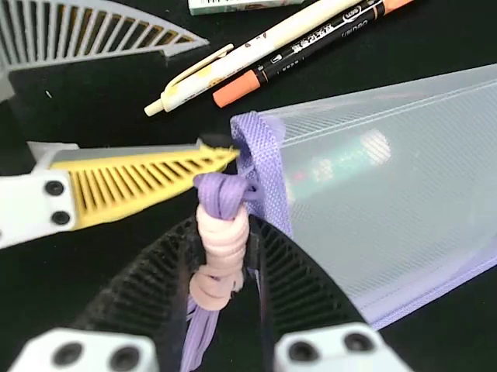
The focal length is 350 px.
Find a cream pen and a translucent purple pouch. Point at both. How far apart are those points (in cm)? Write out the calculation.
Cream pen: at (257, 46), depth ≈ 19.2 cm
Translucent purple pouch: at (373, 187), depth ≈ 22.4 cm
Difference across the image ≈ 10.7 cm
Depth difference = 22.4 - 19.2 = 3.2 cm
Total distance = √(difference across the image² + depth difference²) = √(10.7² + 3.2²) = 11.2 cm
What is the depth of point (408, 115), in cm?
21.5
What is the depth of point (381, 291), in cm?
24.3
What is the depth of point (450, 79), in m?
0.212
